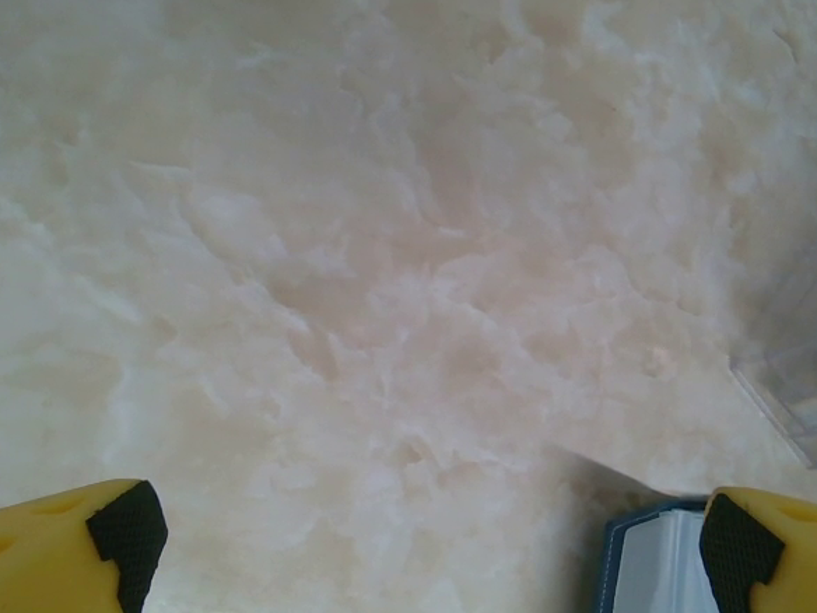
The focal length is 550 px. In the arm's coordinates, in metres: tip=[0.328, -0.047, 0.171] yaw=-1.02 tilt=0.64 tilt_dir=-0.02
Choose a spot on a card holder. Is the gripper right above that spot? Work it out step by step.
Card holder: pixel (652, 578)
Going straight down, the gripper lands at: (294, 411)
Offset right in the picture ~ 0.182 m
Offset up in the picture ~ -0.092 m
Picture right, in the arm's axes = (cos(yaw), sin(yaw)) = (cos(-1.02), sin(-1.02)) = (0.523, -0.852)
Picture up, in the arm's axes = (-sin(yaw), cos(yaw)) = (0.852, 0.523)
Move = offset right * picture right + offset up * picture up = 0.182 * (0.523, -0.852) + (-0.092) * (0.852, 0.523) = (0.017, -0.203) m
Goal = tip + move = (0.328, -0.047) + (0.017, -0.203) = (0.345, -0.250) m
Distance to move = sqrt(0.017**2 + (-0.203)**2) = 0.204 m
Lined up (within 0.02 m)? 0.204 >= 0.02, so no
